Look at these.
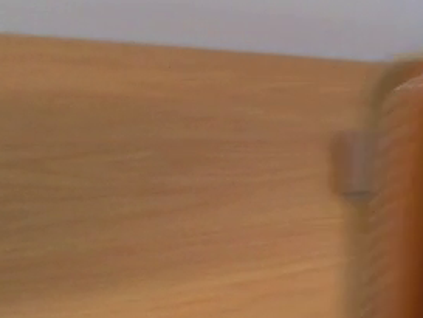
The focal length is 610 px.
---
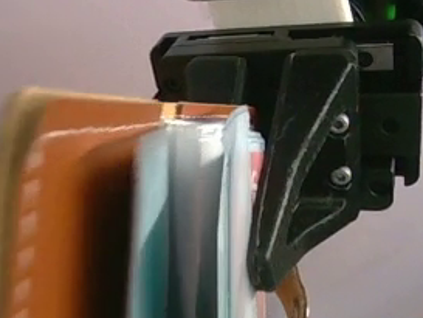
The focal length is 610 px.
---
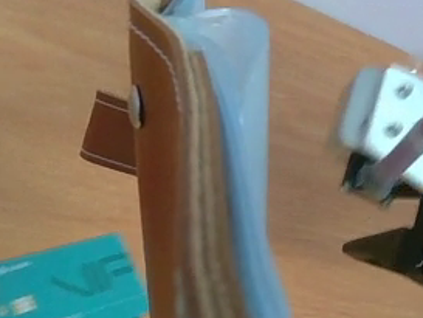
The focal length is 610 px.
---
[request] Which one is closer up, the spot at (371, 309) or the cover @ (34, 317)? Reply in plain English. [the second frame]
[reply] The cover @ (34, 317) sits closer.
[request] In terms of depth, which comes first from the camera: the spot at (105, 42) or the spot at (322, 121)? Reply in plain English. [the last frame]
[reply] The spot at (105, 42) is closest.
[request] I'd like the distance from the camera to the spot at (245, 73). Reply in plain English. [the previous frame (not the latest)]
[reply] 8.3 in, roughly.
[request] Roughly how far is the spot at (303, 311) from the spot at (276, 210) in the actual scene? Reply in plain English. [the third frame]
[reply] Approximately 3.3 in.
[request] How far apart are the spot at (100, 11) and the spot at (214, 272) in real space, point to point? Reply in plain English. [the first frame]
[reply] approx 12.2 in
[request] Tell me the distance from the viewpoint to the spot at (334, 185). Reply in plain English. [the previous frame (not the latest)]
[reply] It's 8.3 in away.
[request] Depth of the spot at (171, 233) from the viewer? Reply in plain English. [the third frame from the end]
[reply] Looks like 20.5 in.
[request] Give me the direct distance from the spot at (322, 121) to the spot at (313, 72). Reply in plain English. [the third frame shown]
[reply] approx 2.8 in
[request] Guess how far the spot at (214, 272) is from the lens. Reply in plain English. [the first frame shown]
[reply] Looks like 20.0 in.
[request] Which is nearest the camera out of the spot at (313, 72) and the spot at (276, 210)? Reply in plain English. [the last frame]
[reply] The spot at (276, 210) is in front.
